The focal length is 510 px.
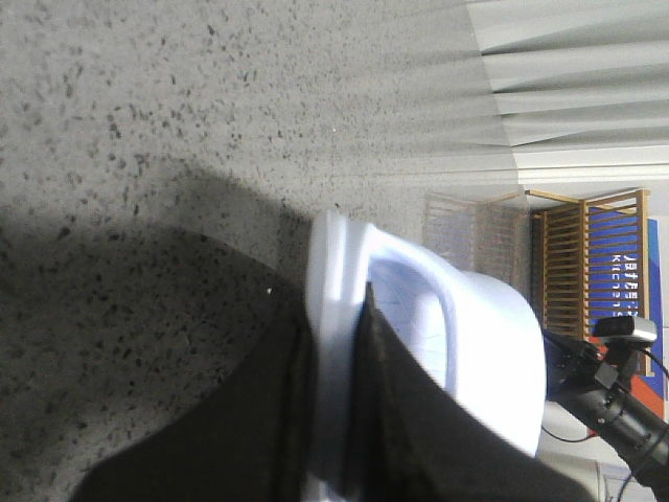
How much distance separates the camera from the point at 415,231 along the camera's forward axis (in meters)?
0.38

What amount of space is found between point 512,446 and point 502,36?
24.98 inches

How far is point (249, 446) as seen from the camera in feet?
0.21

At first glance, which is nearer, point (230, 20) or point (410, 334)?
point (230, 20)

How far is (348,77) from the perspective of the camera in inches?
10.37

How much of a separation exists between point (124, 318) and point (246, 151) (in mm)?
73

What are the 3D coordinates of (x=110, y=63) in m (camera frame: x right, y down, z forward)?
(-0.055, -0.040, 0.126)

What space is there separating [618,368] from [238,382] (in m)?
0.57

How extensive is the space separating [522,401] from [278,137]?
129 millimetres

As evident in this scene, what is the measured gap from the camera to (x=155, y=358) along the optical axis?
13.9 centimetres

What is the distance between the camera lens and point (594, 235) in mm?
1316

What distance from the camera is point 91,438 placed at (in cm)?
12.1

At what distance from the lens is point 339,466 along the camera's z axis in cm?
10.8

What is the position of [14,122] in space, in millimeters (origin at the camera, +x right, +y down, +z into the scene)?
(-65, -21, 104)

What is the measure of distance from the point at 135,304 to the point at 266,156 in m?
0.08

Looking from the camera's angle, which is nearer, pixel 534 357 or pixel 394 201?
pixel 534 357

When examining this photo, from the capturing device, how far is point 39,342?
10.9 centimetres

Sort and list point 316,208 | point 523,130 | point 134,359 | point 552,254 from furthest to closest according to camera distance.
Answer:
point 552,254 > point 523,130 > point 316,208 > point 134,359

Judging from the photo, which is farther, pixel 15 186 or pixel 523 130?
pixel 523 130

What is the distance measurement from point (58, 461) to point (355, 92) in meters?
0.21

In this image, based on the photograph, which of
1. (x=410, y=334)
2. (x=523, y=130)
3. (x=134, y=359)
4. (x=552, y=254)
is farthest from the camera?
(x=552, y=254)

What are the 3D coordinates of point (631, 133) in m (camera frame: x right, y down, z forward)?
(0.521, -0.166, 0.909)

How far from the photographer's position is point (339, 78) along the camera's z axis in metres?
0.25
